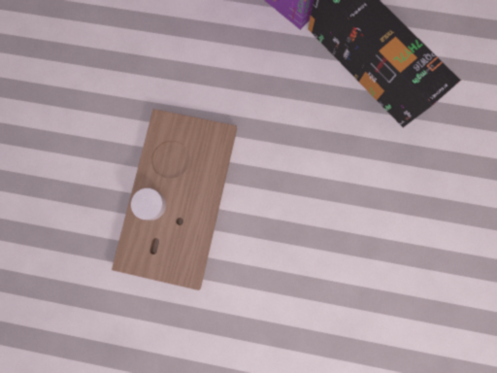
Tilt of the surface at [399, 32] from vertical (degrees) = 90
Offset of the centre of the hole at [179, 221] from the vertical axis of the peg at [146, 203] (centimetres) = 4
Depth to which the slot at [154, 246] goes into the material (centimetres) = 1
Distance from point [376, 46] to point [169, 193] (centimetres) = 25
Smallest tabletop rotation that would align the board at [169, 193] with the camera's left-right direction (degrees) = 78
